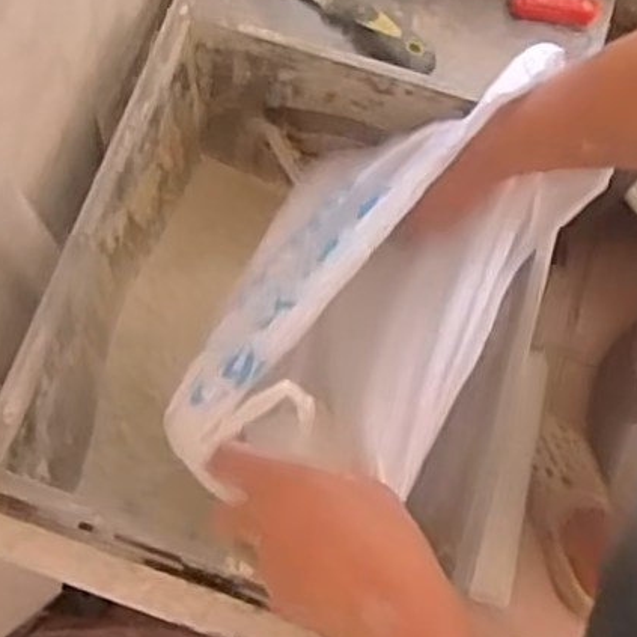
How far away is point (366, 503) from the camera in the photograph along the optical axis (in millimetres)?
487

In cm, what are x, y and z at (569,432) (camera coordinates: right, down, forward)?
(34.8, 15.6, 137.1)

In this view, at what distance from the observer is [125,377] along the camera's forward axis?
33.38 inches

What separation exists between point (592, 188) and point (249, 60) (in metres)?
0.30

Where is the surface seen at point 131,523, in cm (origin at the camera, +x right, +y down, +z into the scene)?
(-12.5, 13.5, 62.8)

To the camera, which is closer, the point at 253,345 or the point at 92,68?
the point at 253,345

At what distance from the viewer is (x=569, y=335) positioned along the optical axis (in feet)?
4.58

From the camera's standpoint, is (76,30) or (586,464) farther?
(586,464)

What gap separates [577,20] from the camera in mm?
786

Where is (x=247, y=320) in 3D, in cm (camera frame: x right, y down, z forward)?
(-4.3, 0.0, 56.7)

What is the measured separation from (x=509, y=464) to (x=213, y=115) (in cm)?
72.7

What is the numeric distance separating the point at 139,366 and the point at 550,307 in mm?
743

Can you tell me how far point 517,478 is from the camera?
1351 millimetres

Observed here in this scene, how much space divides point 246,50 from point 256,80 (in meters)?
0.04

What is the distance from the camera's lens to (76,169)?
77.6 cm

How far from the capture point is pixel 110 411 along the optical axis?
843 mm

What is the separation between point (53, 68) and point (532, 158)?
1.096ft

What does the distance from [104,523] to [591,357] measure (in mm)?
936

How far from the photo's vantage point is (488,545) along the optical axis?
131.3 cm

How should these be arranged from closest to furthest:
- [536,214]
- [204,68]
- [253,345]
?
[253,345] < [536,214] < [204,68]

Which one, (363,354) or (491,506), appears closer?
(363,354)

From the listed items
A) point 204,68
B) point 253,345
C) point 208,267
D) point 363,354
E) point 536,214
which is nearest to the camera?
point 253,345

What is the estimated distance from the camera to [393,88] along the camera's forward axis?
72.7cm
